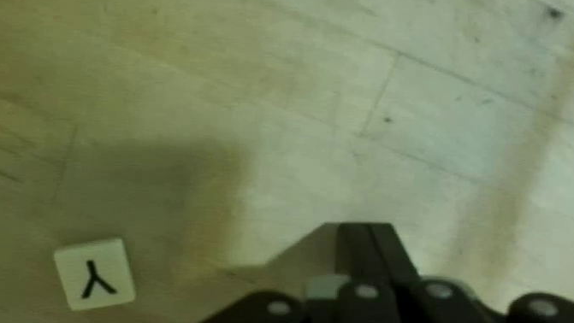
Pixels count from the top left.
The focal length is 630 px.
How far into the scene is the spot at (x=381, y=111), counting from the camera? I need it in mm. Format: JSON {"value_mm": 165}
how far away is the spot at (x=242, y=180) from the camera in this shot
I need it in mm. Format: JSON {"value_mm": 167}
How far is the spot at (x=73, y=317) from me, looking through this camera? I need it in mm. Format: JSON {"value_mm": 174}
